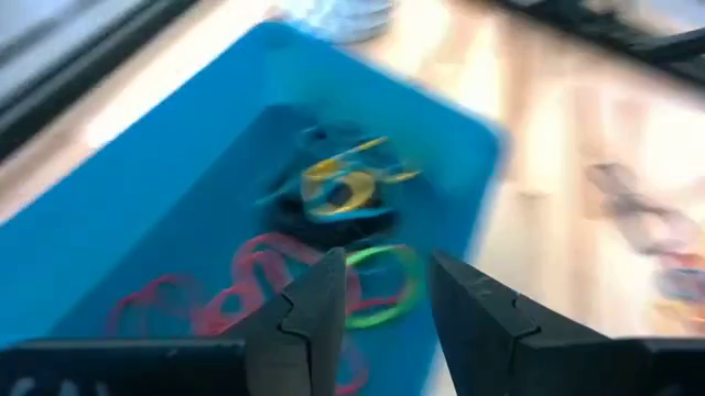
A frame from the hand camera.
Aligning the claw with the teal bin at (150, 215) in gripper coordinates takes 14 centimeters left and 3 centimeters down.
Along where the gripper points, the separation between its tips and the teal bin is 11 centimeters.
